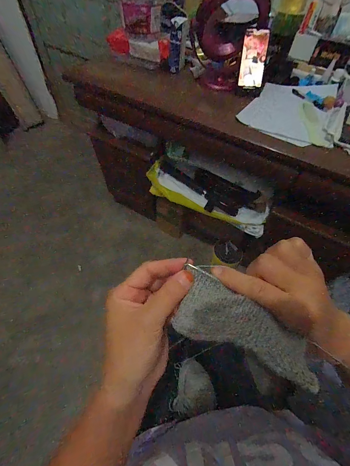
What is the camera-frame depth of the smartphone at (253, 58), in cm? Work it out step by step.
Edge pixels: (256, 28), (247, 89)
Physical size parallel to the image plane ~ 17.7 cm
Size in pixels = sqrt((256 - 247)**2 + (89 - 28)**2) = 62 px
Focal length ~ 230 px
Depth = focal length * physical size / size in pixels = 230 * 17.7 / 62 = 65.7 cm
